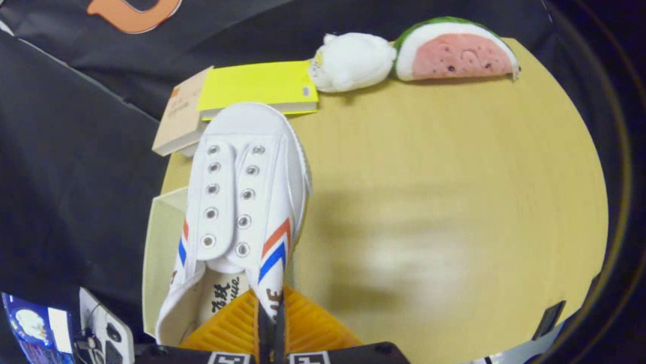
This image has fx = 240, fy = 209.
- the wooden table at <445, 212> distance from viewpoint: 0.341 meters
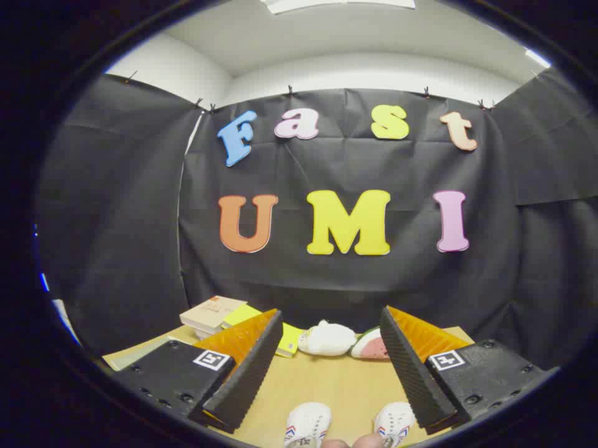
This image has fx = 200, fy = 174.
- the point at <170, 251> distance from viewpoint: 0.966 meters
